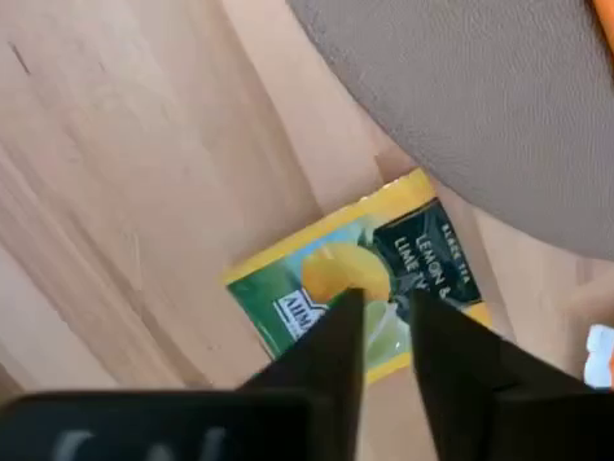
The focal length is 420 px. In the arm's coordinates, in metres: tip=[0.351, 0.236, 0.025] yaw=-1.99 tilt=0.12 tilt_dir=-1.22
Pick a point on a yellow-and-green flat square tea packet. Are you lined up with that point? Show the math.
Yellow-and-green flat square tea packet: pixel (308, 279)
Where the gripper would land: (372, 267)
Offset right in the picture ~ -0.022 m
Offset up in the picture ~ -0.003 m
Picture right, in the arm's axes = (cos(yaw), sin(yaw)) = (cos(-1.99), sin(-1.99)) = (-0.407, -0.913)
Picture up, in the arm's axes = (-sin(yaw), cos(yaw)) = (0.913, -0.407)
Move = offset right * picture right + offset up * picture up = -0.022 * (-0.407, -0.913) + (-0.003) * (0.913, -0.407) = (0.006, 0.021) m
Target = tip + move = (0.351, 0.236) + (0.006, 0.021) = (0.357, 0.257) m
Length of the move = sqrt(0.006**2 + 0.021**2) = 0.022 m
Lined up (within 0.02 m)? 0.022 >= 0.02, so no
